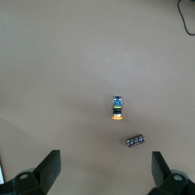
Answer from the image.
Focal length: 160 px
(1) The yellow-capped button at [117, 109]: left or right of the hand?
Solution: right
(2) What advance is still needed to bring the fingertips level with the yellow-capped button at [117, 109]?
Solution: about 37.3 cm
